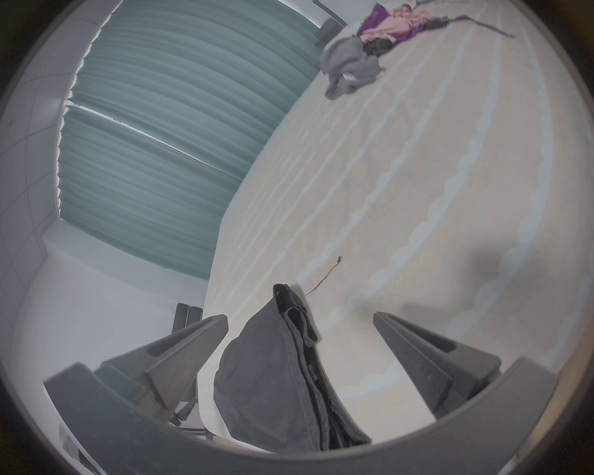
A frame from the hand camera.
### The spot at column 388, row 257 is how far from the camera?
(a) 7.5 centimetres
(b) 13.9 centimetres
b

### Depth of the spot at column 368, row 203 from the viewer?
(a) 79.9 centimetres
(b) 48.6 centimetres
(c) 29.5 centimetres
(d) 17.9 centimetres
d

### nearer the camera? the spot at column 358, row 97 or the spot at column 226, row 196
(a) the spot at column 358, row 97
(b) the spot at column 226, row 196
a

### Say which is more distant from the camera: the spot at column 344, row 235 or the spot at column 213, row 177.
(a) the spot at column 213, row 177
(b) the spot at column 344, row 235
a

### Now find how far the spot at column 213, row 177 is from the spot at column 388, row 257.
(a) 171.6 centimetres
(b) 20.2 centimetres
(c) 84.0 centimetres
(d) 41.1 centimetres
a

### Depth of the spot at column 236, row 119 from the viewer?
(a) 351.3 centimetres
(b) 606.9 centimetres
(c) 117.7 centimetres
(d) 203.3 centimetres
c

